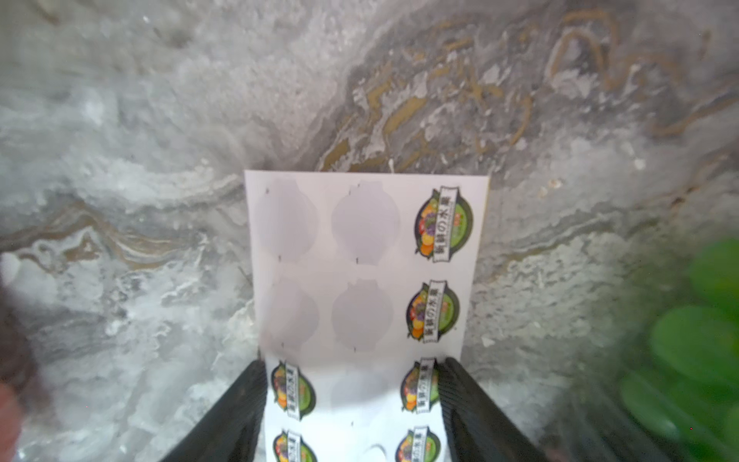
> What do the fingertips have to move, sideways, up/down and forward/back, to reach the sticker sheet at (360, 260)? In cm, please.
0.1 centimetres to the right; 4.1 centimetres up; 1.0 centimetres forward.
